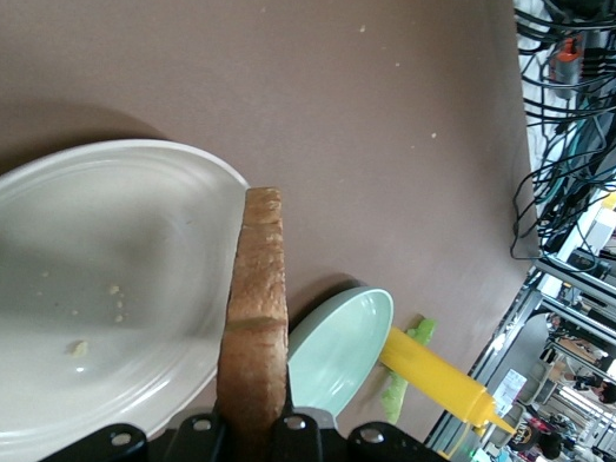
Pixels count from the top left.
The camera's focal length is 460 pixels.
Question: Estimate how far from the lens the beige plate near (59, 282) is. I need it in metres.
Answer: around 0.208m

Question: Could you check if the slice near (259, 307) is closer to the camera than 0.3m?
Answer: yes

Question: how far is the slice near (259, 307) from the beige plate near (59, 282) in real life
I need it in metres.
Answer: around 0.123m

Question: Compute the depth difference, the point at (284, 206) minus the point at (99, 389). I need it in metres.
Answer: around 0.065m

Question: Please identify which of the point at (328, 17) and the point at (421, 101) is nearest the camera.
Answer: the point at (328, 17)

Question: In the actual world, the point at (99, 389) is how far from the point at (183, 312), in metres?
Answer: around 0.063m

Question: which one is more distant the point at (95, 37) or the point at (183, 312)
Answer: the point at (183, 312)

